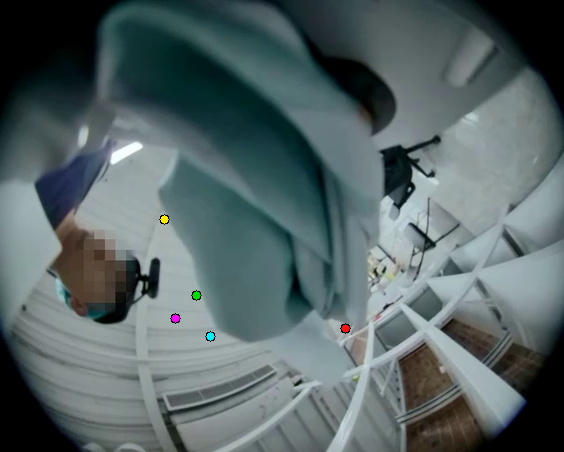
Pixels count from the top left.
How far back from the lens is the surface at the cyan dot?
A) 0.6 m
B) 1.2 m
B
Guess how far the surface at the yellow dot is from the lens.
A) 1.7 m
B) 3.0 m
A
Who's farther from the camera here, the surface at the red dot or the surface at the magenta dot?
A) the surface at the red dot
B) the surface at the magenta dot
A
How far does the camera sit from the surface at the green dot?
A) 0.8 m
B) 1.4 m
B
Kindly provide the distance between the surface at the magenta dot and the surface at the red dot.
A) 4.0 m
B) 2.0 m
A
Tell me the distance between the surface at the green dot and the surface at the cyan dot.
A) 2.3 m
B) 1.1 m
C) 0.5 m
C
